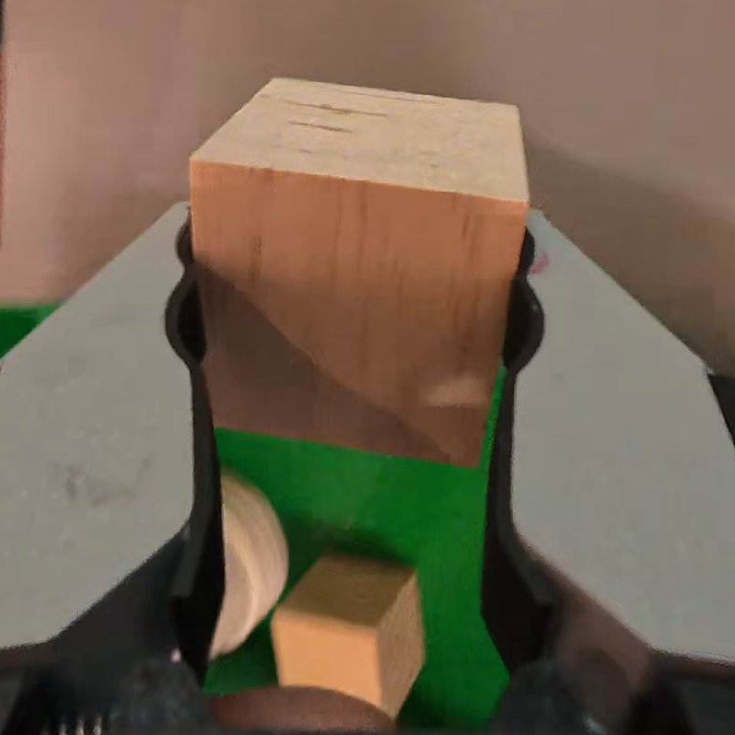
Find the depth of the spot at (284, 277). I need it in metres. 0.115 metres
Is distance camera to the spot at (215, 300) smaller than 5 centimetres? No
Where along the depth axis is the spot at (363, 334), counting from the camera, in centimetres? 11.9 centimetres
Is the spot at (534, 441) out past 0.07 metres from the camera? Yes
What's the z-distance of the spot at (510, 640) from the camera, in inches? 3.2 inches
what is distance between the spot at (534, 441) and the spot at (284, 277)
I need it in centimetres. 5.0 centimetres
